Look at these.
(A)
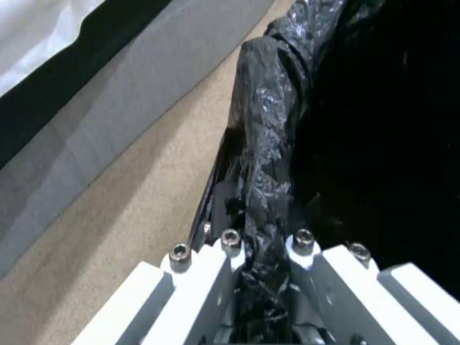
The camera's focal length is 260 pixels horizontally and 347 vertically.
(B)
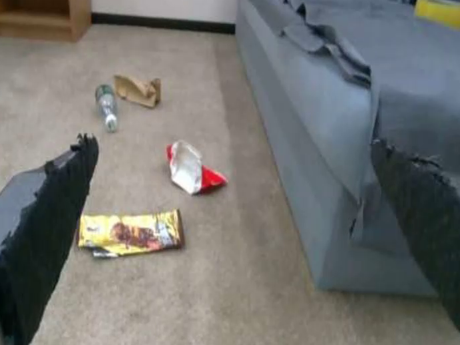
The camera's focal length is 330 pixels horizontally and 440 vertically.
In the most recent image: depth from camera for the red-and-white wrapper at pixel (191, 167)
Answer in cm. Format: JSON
{"estimate_cm": 78.0}
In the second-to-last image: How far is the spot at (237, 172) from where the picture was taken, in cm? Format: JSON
{"estimate_cm": 12.3}
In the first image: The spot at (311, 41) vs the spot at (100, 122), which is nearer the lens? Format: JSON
{"estimate": "spot at (311, 41)"}
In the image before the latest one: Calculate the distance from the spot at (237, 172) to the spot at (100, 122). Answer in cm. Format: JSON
{"estimate_cm": 49.0}
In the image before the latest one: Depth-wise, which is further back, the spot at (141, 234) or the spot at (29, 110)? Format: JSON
{"estimate": "spot at (141, 234)"}
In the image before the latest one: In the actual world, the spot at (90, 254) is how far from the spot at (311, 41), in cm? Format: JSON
{"estimate_cm": 49.9}
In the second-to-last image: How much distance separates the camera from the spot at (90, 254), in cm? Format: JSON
{"estimate_cm": 48.3}
